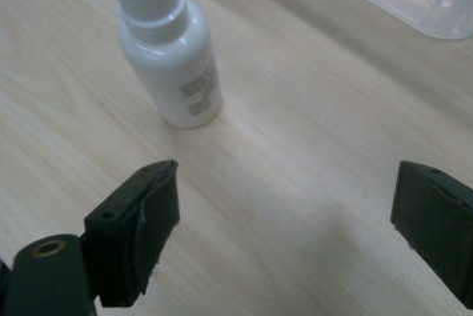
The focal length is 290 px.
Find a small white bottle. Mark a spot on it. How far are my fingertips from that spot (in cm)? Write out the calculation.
Where the fingertips would meet: at (280, 178), depth ≈ 11.2 cm
Small white bottle: at (165, 39), depth ≈ 8.8 cm
Forward = object depth - fingertip depth = 8.8 - 11.2 = -2.4 cm
Right of the fingertips ≈ -3.7 cm
Down from the fingertips ≈ -4.4 cm
Total distance = sqrt(forward^2 + right^2 + down^2) = sqrt((-2.4)^2 + (-3.7)^2 + (-4.4)^2) = 6.2 cm
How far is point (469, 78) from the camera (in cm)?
15.1
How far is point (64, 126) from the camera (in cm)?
14.0
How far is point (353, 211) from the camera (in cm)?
13.1
